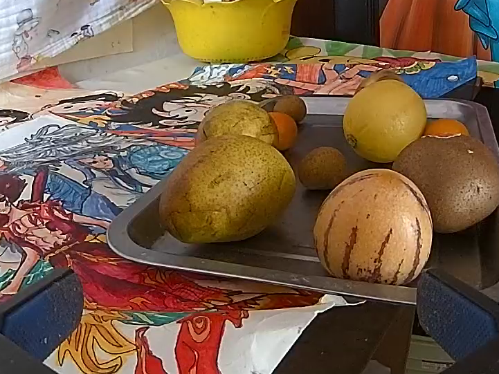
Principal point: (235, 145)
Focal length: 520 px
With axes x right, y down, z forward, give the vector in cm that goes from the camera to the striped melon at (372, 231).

(5.0, 3.3, 20.2)

